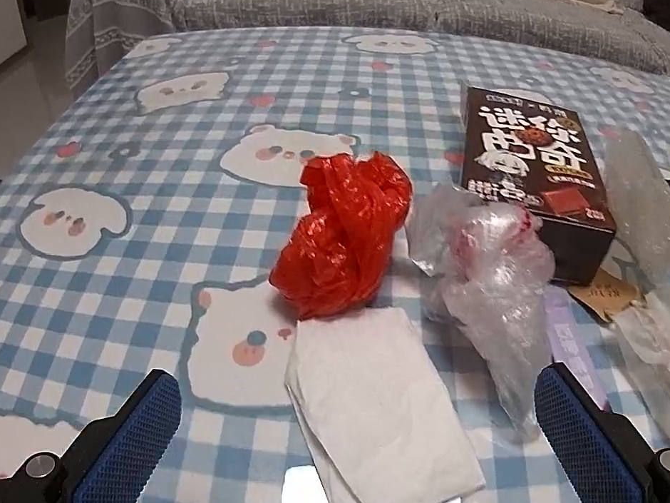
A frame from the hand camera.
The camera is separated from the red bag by 19.1 centimetres.
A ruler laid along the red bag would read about 8.1 centimetres.
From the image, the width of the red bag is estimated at 4.4 centimetres.
